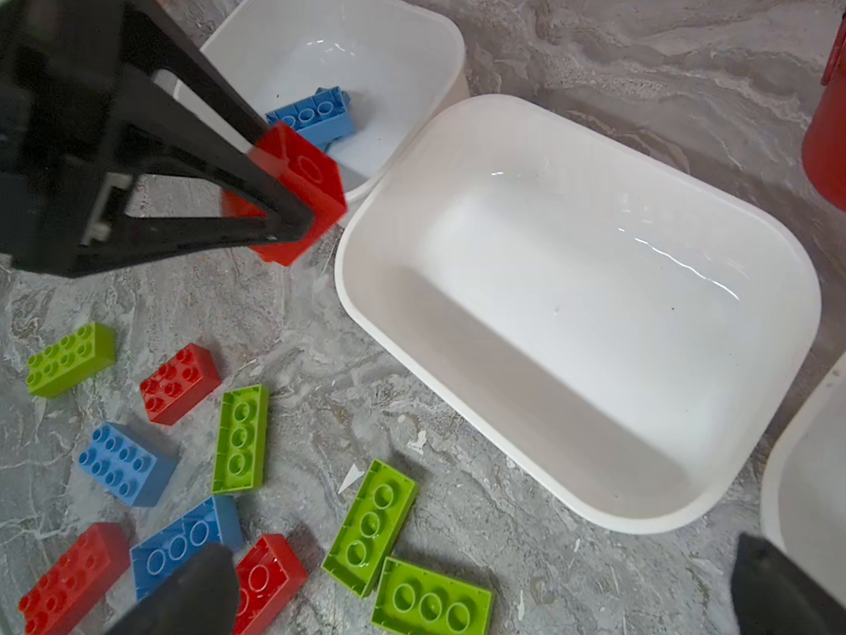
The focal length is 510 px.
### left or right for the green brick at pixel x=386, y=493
Left

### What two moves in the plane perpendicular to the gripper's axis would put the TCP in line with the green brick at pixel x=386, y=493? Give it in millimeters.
64 mm to the left / 160 mm down

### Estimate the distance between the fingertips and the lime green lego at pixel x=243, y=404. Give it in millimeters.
Around 318 mm

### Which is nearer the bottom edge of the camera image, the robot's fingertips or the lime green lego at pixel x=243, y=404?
The robot's fingertips

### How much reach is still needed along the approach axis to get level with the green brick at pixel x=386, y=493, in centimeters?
Around 16.2 cm

